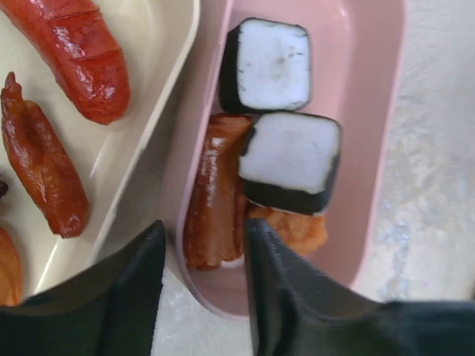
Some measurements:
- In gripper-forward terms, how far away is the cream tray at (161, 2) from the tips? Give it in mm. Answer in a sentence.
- The axial distance from the jaws to the cream tray at (161, 2) is 89 mm.
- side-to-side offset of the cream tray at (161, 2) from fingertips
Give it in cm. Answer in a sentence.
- The left/right gap between the gripper fingers and the cream tray at (161, 2) measures 2.4 cm left.
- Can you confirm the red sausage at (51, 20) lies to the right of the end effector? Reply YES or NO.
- NO
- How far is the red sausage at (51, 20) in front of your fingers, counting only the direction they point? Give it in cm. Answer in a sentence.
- Measured along the approach axis, the fingertips are short of the red sausage at (51, 20) by 4.6 cm.
